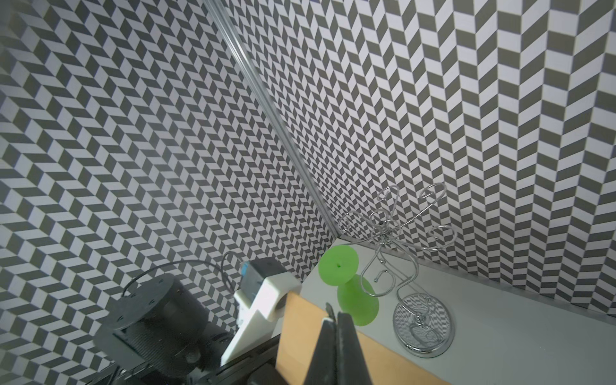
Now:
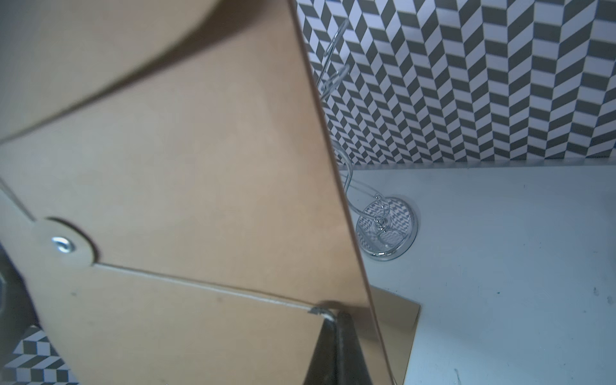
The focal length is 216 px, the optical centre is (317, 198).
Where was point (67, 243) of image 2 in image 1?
hidden
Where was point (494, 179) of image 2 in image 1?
[525, 310]
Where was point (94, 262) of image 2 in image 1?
hidden
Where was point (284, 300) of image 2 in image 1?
out of view
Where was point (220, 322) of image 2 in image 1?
out of view
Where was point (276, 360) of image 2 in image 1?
out of view
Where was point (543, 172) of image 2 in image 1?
[569, 317]
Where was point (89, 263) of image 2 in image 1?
hidden
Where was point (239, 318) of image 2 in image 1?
out of view
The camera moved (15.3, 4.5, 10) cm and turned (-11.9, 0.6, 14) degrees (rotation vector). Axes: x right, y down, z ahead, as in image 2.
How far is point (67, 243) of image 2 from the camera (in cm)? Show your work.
Match in image 1: hidden, so can't triangulate
Depth by eye ≈ 9.7 cm
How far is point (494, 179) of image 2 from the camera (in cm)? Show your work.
Match in image 1: (525, 310)
Lens distortion: small, but non-square pixels can throw off triangulation
Depth by eye ≈ 40.9 cm
